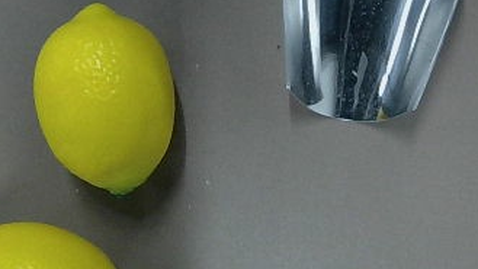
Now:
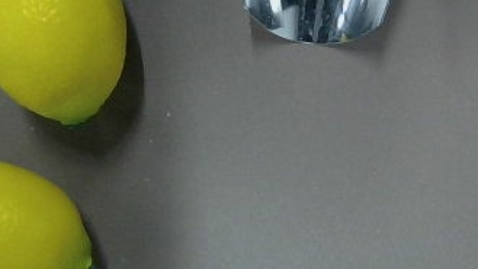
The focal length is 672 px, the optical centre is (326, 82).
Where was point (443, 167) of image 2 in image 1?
[470, 244]
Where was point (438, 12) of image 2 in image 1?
[469, 94]
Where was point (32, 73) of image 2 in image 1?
[89, 147]
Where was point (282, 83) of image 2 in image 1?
[318, 156]
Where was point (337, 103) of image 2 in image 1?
[370, 178]
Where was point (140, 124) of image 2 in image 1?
[180, 190]
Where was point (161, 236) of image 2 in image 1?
out of view
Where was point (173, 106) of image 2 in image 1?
[213, 175]
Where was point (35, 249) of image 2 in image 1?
out of view
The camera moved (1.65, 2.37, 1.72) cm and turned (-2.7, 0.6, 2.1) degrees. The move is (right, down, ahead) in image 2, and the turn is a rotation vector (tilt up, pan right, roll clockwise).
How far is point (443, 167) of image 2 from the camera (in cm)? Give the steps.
In image 1: (470, 244)
Lens distortion: small
Corrected for the turn = (470, 244) rotated by (2.7, -0.6, -2.1) degrees = (466, 205)
Disparity in y = 205 − 167 = 38 px
Pixels from centre = 205 − 82 = 123 px
Depth = (focal length × move down − pixels from centre × move ahead) / disparity = (672 × 2.37 − 123 × 1.72) / 38 = (1592.64 − 211.56) / 38 = 1381.08 / 38 = 36.3 cm
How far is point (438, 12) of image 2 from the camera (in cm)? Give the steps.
In image 1: (469, 94)
Lens distortion: small
Corrected for the turn = (469, 94) rotated by (2.7, -0.6, -2.1) degrees = (461, 57)
Disparity in y = 57 − 12 = 45 px
Pixels from centre = 57 − 82 = -25 px
Depth = (focal length × move down − pixels from centre × move ahead) / disparity = (672 × 2.37 − (-25) × 1.72) / 45 = (1592.64 − (-43)) / 45 = 1635.64 / 45 = 36.3 cm
